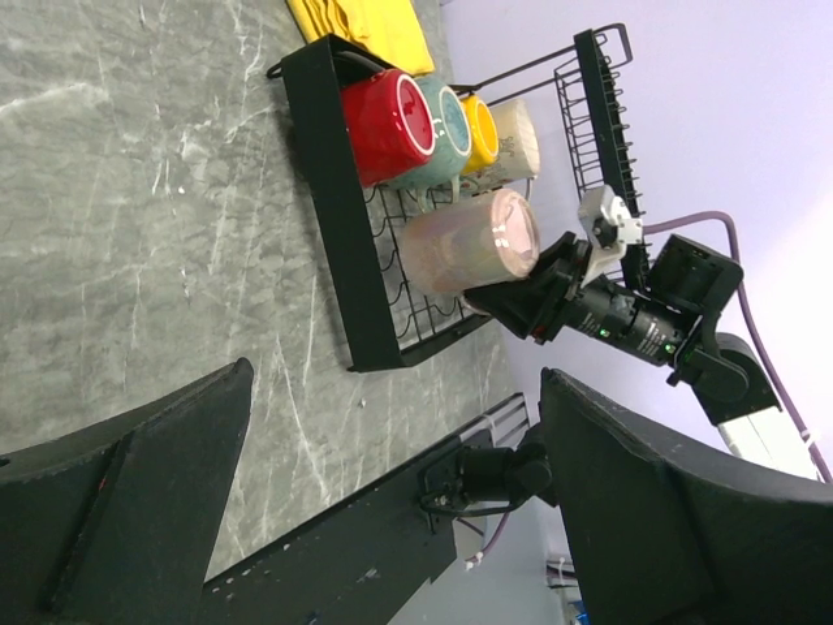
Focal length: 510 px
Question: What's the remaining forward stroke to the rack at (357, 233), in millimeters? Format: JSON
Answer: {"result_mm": 234}

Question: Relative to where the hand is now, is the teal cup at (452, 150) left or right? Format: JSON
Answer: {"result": "right"}

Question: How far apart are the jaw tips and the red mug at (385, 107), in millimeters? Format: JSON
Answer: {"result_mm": 313}

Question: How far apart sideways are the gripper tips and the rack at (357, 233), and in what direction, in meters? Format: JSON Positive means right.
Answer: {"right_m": -0.044}

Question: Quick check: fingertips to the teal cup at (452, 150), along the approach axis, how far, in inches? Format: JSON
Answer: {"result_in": 14.2}

